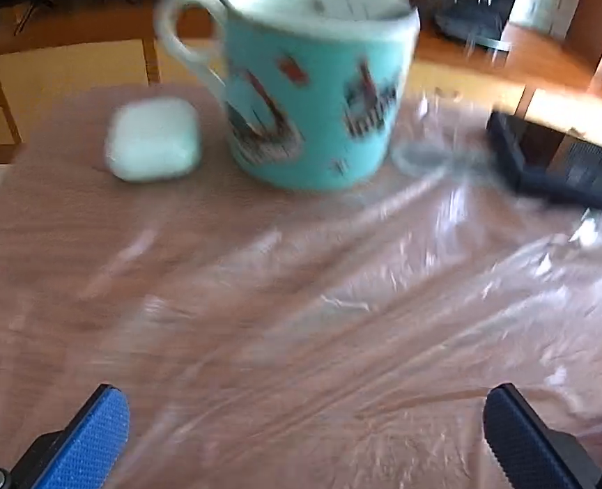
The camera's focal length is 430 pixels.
<question>As seen in the photo, which lies farther from the camera: pixel (210, 97) or pixel (173, 201)? Answer in a sentence.</question>
<answer>The farther one is pixel (210, 97).</answer>
<question>As seen in the photo, which lies farther from the camera: pixel (37, 264) or pixel (429, 430)? Answer in a sentence.</question>
<answer>The farther one is pixel (37, 264).</answer>
<question>If you stretched a string from pixel (581, 223) straight to pixel (429, 430), how long would it be? Tell me briefly.</question>
<answer>About 154mm.</answer>
<question>Does pixel (581, 223) fall at a range of less than 100mm from the camera?</question>
<answer>no</answer>
<question>Judging from the image, how far is pixel (210, 97) from pixel (515, 163)? Tell me briefly.</question>
<answer>Approximately 180mm.</answer>
<question>Tell me the distance from the viewpoint to pixel (95, 138). Tell me briefly.</question>
<answer>About 217mm.</answer>
<question>depth from camera for pixel (515, 163)
Answer in a sentence.</question>
<answer>It's 211mm away.</answer>
<question>Tell me the distance between pixel (173, 201) and pixel (37, 264). Tell me briefly.</question>
<answer>Looks like 68mm.</answer>
